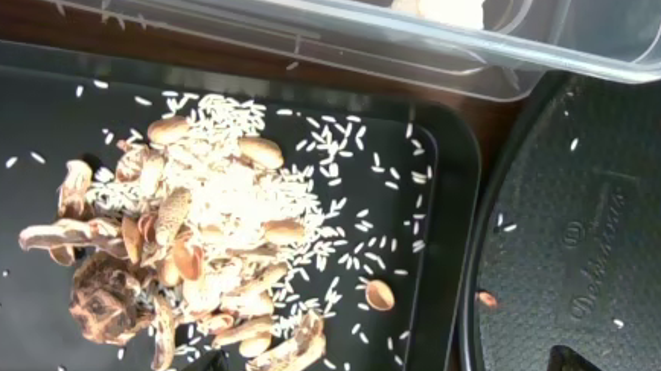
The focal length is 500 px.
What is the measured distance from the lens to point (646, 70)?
5.27 inches

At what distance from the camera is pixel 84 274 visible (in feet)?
0.757

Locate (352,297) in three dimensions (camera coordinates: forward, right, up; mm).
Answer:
(248, 12, -56)

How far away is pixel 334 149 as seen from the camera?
0.239 m

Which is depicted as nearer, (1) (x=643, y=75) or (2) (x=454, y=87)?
(1) (x=643, y=75)

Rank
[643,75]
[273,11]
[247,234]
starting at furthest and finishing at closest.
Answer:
1. [247,234]
2. [273,11]
3. [643,75]

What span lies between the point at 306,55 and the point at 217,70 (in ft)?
0.133

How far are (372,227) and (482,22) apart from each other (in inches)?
4.23

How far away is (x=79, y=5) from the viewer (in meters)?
0.230

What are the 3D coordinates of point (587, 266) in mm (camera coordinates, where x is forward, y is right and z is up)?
(245, 135, -43)

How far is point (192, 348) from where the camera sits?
0.825 feet

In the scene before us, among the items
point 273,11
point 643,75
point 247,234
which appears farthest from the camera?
point 247,234

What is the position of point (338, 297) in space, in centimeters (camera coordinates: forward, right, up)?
(24.8, 0.5, -5.6)

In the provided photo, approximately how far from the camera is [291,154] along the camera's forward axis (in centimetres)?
23.9

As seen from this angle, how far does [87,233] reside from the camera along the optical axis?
236 mm

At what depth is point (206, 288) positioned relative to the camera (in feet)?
0.784

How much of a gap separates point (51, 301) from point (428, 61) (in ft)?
0.697

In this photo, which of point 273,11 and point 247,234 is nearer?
point 273,11

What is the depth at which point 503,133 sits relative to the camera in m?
0.238

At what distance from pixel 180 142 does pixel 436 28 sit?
5.67 inches

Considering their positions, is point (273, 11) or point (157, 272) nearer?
point (273, 11)

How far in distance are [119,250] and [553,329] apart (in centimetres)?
21.9

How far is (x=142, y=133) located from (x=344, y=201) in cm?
9.8
